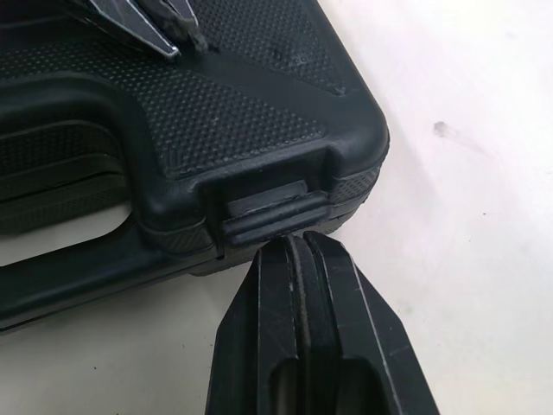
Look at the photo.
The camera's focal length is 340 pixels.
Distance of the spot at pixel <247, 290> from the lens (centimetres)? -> 7cm
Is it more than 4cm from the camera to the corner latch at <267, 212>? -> yes
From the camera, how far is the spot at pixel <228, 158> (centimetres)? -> 8cm
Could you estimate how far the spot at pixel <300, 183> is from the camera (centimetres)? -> 9cm
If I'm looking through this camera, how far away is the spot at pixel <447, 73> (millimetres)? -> 165mm
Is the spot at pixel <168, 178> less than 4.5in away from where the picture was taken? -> yes
